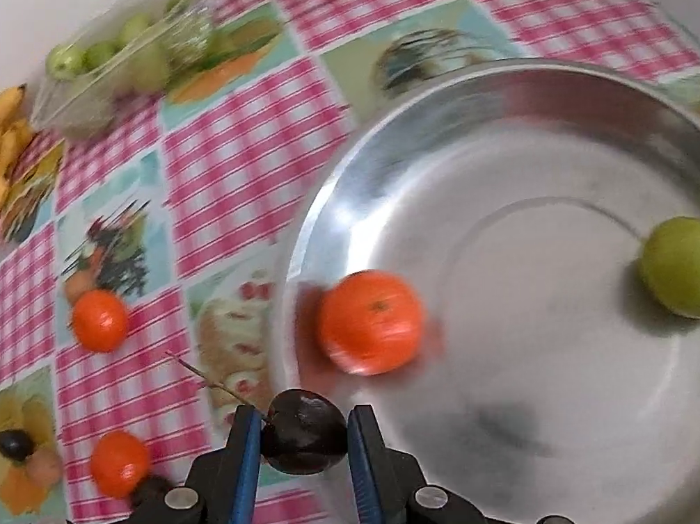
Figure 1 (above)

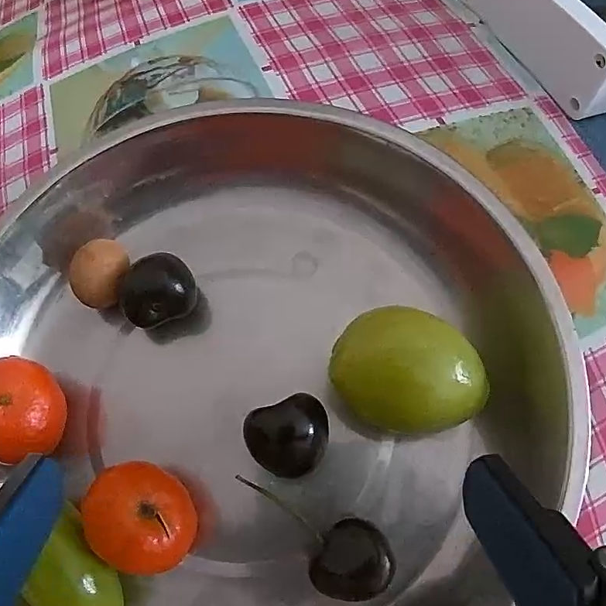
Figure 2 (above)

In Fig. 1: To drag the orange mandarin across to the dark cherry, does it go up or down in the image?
down
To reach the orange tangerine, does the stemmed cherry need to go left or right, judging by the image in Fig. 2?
left
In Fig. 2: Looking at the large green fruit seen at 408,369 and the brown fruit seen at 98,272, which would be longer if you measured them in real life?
the large green fruit
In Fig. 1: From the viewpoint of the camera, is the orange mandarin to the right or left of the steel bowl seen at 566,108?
left
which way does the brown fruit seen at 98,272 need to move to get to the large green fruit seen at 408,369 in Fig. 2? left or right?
right
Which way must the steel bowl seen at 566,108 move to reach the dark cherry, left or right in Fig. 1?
left
